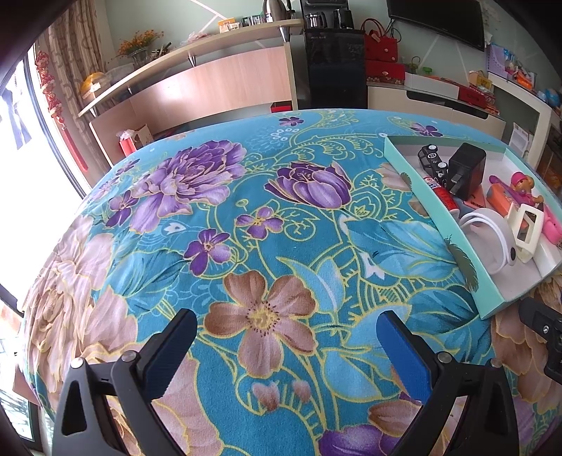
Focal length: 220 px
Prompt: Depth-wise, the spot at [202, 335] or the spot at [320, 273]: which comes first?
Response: The spot at [202, 335]

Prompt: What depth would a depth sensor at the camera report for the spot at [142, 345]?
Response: 5.0in

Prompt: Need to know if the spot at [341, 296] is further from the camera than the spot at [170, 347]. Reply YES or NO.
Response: YES

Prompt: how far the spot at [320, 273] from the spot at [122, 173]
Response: 17.8in

